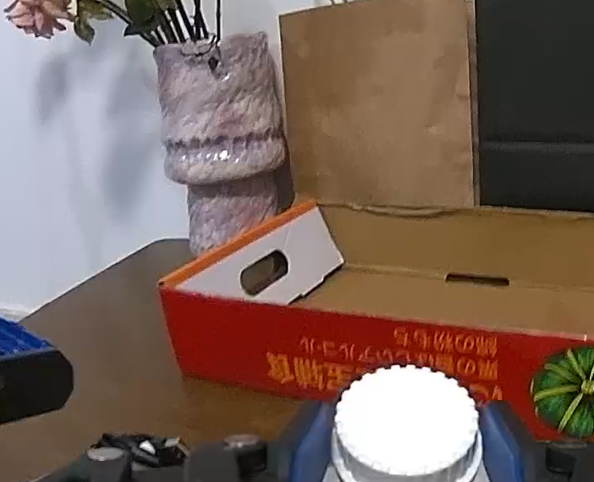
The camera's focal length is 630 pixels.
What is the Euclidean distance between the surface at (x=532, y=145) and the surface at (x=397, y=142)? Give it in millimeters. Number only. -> 142
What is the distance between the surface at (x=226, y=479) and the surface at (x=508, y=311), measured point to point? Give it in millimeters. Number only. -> 448
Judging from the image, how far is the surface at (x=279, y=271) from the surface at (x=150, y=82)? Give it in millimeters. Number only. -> 390
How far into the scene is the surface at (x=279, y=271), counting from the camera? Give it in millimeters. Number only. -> 557
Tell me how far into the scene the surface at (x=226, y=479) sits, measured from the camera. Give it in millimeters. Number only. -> 85
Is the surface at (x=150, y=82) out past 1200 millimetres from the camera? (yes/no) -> No
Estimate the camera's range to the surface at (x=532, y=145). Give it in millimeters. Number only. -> 512
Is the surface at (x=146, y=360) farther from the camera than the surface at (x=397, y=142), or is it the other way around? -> surface at (x=397, y=142)
